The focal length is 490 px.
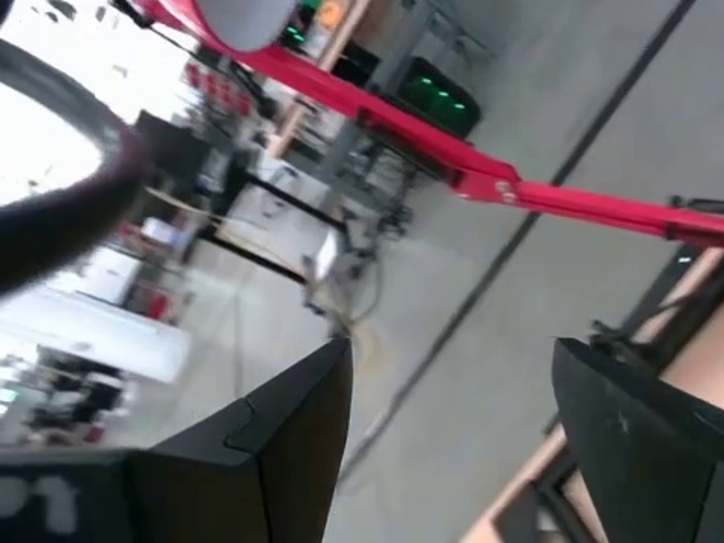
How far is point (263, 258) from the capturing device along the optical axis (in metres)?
3.94

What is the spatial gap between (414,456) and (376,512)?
308 millimetres

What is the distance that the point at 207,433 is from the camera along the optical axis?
67 millimetres

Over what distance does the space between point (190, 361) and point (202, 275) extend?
4.274 ft

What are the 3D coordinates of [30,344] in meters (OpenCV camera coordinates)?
(-2.802, 0.626, 4.433)

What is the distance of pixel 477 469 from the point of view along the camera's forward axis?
1714mm

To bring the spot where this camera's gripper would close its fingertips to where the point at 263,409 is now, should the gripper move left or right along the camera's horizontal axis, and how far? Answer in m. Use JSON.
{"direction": "left", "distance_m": 0.036}

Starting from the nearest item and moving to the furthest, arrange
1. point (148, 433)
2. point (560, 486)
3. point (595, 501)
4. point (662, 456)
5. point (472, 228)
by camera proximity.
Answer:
1. point (662, 456)
2. point (595, 501)
3. point (560, 486)
4. point (472, 228)
5. point (148, 433)

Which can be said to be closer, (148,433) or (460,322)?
(460,322)

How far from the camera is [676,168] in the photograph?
149.4cm

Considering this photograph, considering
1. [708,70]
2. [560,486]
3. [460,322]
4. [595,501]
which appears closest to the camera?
[595,501]

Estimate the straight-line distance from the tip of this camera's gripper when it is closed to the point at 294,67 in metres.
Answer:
0.27

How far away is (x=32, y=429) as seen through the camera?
14.828ft

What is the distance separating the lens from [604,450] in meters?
0.08

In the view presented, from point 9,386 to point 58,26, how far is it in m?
2.92

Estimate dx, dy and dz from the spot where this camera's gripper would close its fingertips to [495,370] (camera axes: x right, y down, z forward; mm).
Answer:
(498, 363, 1740)

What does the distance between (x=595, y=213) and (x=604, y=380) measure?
285 millimetres

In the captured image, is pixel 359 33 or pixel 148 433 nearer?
pixel 359 33

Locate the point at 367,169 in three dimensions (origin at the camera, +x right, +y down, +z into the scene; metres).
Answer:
(0.044, -0.673, 3.261)

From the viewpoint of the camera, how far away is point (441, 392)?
2.07 metres

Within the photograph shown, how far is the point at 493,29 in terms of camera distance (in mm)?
3082

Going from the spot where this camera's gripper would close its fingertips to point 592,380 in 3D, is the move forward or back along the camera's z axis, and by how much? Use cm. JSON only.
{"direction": "back", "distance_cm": 2.4}

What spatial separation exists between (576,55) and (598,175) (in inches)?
31.36

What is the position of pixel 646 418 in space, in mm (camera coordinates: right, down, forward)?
(42, 22, 67)

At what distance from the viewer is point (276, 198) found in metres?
4.13

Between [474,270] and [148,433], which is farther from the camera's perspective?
[148,433]

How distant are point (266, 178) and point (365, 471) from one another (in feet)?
7.87
